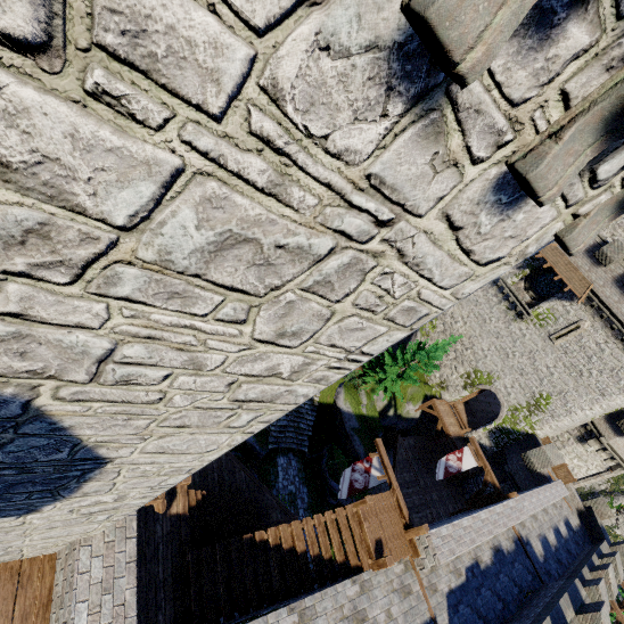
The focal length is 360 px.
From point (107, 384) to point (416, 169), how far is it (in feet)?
7.72

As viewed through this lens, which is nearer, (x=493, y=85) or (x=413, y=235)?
(x=493, y=85)

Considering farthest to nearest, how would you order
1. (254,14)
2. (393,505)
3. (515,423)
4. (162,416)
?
(515,423)
(393,505)
(162,416)
(254,14)

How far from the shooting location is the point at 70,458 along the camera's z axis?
3376 millimetres

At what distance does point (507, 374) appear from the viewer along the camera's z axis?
3103cm

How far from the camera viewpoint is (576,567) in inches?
838

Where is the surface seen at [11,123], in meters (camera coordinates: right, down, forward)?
(-0.92, -0.58, 1.07)

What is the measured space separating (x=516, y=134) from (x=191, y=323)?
6.46 ft

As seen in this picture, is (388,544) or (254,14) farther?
(388,544)

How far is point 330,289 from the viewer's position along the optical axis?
229cm

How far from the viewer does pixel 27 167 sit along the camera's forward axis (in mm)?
1193

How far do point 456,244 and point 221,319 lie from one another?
60.1 inches

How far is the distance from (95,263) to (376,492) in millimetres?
27827

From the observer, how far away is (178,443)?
12.6 ft

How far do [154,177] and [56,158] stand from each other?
0.31 metres

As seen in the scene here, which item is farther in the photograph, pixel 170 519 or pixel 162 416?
pixel 170 519

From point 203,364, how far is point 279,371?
0.69 metres

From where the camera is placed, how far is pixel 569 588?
16.7m

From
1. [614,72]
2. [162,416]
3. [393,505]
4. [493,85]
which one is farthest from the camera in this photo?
[393,505]

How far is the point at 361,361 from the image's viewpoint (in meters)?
3.39

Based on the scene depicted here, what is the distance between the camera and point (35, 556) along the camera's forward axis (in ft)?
21.6

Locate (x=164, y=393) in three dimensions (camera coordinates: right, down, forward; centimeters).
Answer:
(-114, 62, 283)

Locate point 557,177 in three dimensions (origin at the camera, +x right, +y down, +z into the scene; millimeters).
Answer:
(1196, -663, 1765)
